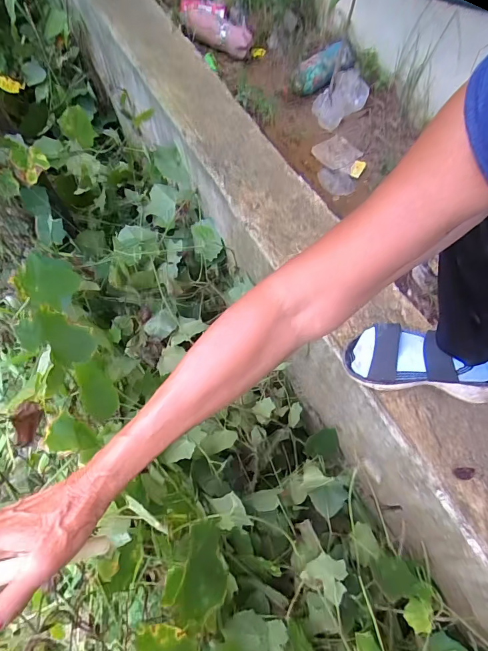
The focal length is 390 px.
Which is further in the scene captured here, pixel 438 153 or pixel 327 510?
pixel 327 510

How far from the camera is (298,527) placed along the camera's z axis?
820 millimetres

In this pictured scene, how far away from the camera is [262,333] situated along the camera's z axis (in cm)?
30.8

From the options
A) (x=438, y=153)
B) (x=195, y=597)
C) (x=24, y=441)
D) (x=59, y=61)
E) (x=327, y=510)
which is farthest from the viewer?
(x=59, y=61)

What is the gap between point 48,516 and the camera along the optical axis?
272mm

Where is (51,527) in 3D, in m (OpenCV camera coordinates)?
(-0.131, 0.138, 0.266)

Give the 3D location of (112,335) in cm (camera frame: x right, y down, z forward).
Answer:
(-30.0, 2.2, 88.8)

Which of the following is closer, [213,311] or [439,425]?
[439,425]

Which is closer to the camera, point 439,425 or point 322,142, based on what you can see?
point 439,425

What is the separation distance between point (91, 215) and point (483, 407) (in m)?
1.251

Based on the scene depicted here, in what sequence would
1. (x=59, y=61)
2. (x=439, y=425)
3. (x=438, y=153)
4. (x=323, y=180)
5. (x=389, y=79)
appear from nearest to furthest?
(x=438, y=153) < (x=439, y=425) < (x=323, y=180) < (x=389, y=79) < (x=59, y=61)

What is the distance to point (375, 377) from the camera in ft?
1.937

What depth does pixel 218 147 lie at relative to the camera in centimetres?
85.2

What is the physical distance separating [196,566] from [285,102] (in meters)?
1.167

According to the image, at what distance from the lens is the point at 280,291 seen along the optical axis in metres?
0.305

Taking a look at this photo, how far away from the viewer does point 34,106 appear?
1612mm

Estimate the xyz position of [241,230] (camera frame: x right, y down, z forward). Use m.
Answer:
(-0.005, -0.186, 0.765)

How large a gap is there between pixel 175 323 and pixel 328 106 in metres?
0.802

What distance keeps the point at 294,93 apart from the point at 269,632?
128.5 centimetres

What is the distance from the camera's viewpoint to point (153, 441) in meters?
0.301

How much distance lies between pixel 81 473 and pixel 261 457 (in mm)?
655

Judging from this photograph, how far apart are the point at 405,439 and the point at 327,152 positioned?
2.820 feet

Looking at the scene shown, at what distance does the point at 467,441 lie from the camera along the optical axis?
1.873 ft
